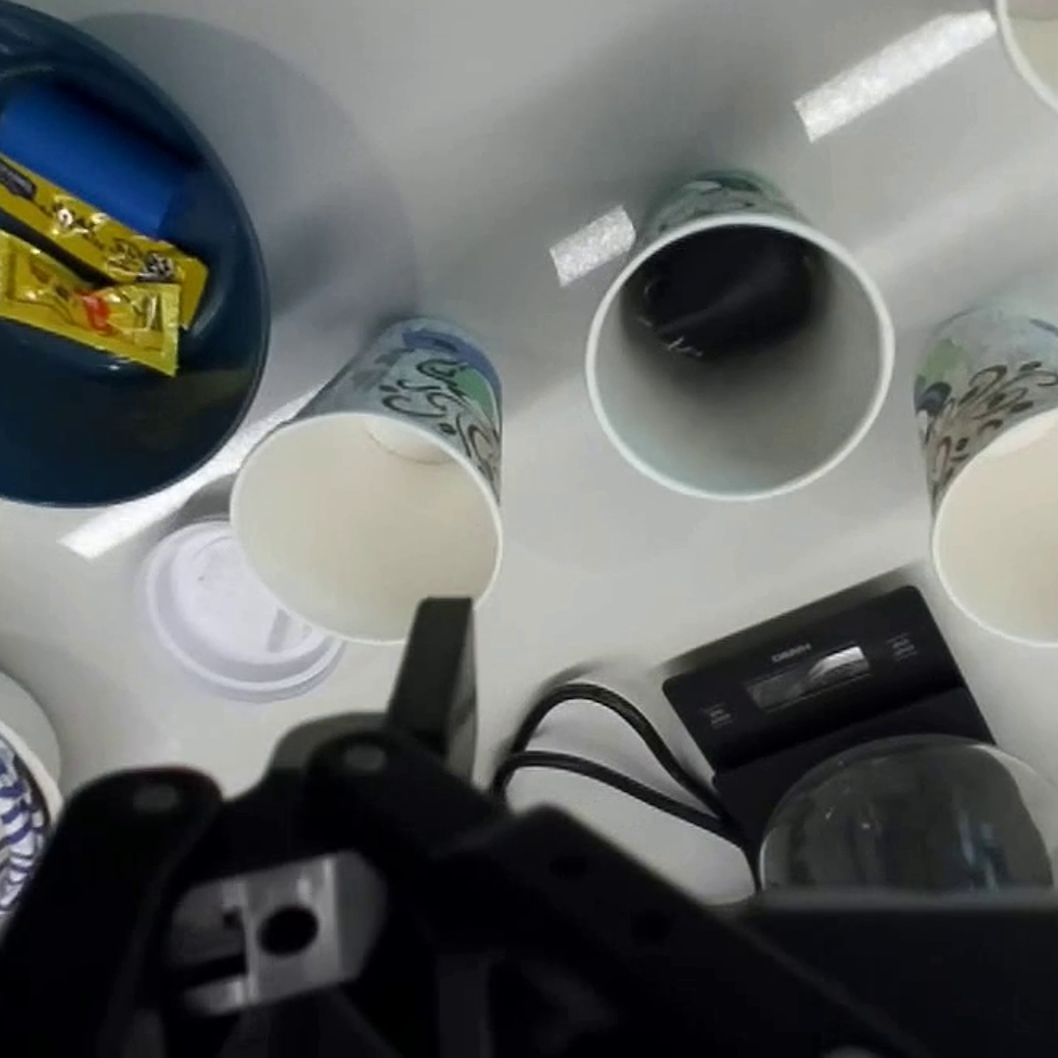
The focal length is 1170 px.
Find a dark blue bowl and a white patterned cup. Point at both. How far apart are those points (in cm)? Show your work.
Dark blue bowl: pixel (45, 423), depth ≈ 45.1 cm
White patterned cup: pixel (365, 487), depth ≈ 41.8 cm
Offset across the image ≈ 13.1 cm
Depth offset = 45.1 − 41.8 = 3.3 cm
Straight-line distance = √(offset across the image² + depth offset²) = √(13.1² + 3.3²) = 13.5 cm
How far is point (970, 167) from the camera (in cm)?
41.3
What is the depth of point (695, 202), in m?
0.348
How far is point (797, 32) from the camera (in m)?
0.395
